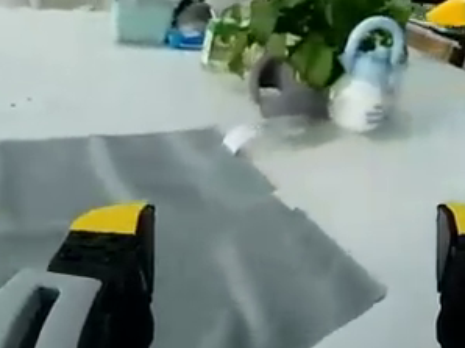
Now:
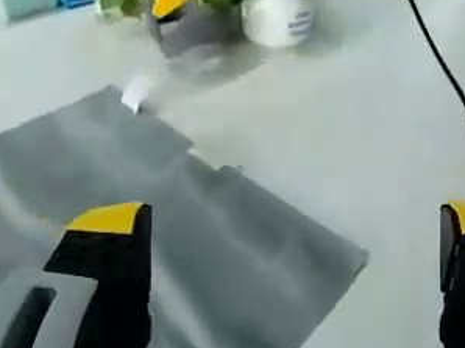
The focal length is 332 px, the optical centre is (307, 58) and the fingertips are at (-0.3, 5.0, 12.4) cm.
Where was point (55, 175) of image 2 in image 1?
[163, 183]
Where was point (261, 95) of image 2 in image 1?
[336, 164]
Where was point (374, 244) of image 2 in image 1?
[396, 285]
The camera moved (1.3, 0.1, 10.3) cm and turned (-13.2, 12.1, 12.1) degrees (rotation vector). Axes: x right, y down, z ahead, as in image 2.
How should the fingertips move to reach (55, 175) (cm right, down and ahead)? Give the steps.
Same point in image 1: (163, 183)
Lens distortion: too large to triangulate
Estimated depth ≈ 21.6 cm
Right of the camera ≈ -22.3 cm
Down from the camera ≈ 10.4 cm
From the fingertips = (right, down, depth) − fingertips = (-22.3, 10.4, 21.6) − (-0.3, 5.0, 12.4) = (-22.0, 5.4, 9.2) cm
Between the fingers? no
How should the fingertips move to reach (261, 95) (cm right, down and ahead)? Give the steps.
Same point in image 1: (336, 164)
Lens distortion: too large to triangulate
Estimated depth ≈ 38.6 cm
Right of the camera = (x − centre x) × depth ÷ focal length = (261 − 307) × 38.6 ÷ 332 = -5.3 cm
Down from the camera = (y − centre y) × depth ÷ focal length = (95 − 58) × 38.6 ÷ 332 = 4.3 cm
From the fingertips = (right, down, depth) − fingertips = (-5.3, 4.3, 38.6) − (-0.3, 5.0, 12.4) = (-5.0, -0.7, 26.2) cm
Between the fingers? no
